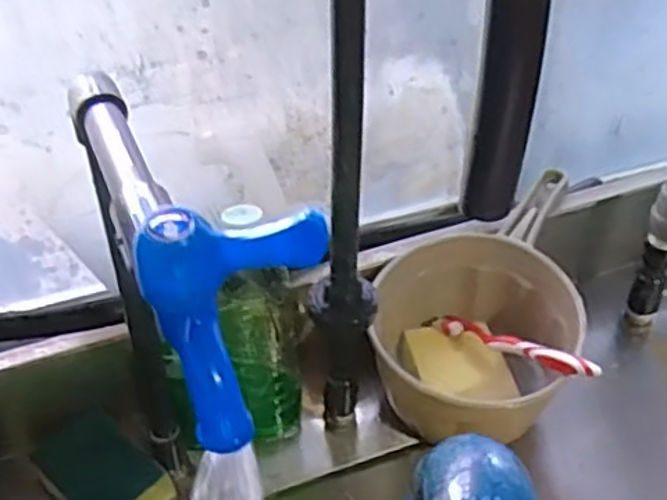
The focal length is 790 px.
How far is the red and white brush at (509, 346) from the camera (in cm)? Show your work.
Edge pixels: (434, 320), (600, 375)
Actual span across the line of sight ≈ 14.2 cm
Span in pixels = √((600 - 434)² + (375 - 320)²) = 175 px
Depth = focal length × actual span / span in pixels = 790 × 14.2 / 175 = 64.1 cm
